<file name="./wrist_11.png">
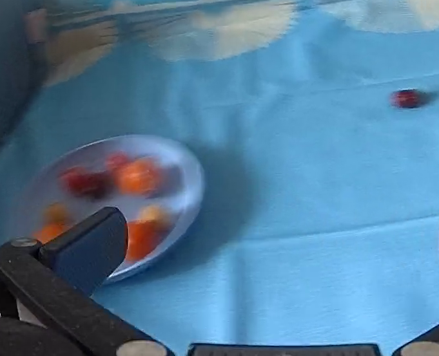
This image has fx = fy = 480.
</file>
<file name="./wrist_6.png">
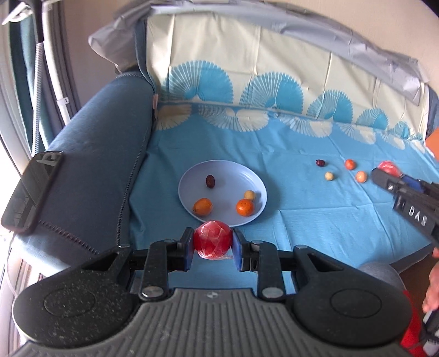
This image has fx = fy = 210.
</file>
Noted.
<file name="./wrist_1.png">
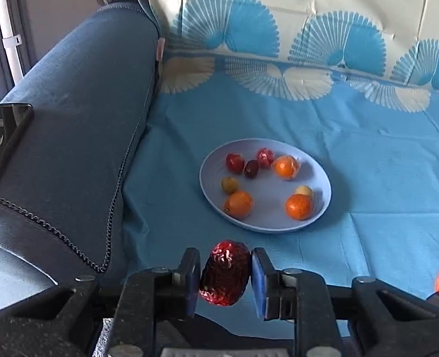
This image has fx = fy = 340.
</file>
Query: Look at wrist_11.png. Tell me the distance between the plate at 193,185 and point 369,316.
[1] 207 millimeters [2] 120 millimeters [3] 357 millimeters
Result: [1]
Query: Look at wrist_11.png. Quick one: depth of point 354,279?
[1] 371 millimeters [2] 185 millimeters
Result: [1]
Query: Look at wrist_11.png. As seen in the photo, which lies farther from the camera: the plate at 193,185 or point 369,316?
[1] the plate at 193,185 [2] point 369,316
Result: [1]
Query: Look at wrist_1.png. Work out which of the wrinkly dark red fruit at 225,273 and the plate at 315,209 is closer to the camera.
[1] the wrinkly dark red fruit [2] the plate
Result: [1]
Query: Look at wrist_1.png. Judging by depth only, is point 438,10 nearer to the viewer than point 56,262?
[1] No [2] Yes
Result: [1]
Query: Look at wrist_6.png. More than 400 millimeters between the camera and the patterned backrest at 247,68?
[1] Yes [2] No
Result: [1]
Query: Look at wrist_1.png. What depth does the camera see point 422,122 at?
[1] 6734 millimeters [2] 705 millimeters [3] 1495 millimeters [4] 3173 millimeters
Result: [2]
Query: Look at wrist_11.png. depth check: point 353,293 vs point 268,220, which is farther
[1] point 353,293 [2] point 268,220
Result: [2]
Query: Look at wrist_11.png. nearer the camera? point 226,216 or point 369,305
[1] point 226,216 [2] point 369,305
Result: [2]
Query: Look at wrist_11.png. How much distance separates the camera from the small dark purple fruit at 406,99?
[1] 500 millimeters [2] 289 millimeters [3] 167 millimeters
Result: [1]
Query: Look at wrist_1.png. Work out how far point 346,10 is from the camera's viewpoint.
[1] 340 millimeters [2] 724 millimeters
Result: [2]
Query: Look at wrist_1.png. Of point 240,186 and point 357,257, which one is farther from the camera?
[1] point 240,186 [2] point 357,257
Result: [1]
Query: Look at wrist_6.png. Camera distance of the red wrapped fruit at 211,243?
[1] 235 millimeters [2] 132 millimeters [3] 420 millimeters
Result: [2]
